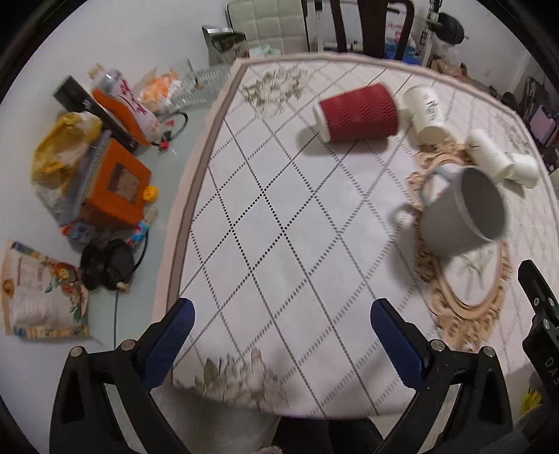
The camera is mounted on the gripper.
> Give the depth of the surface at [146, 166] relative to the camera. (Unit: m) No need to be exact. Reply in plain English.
Along the camera's viewing axis, the surface at [146, 166] is 0.35 m out.
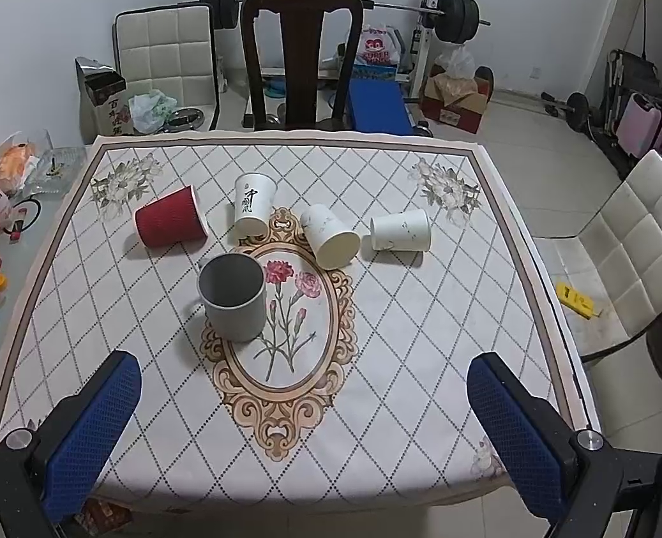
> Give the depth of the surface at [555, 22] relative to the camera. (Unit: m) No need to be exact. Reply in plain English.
Along the camera's viewing axis, the surface at [555, 22] is 2.03 m out.
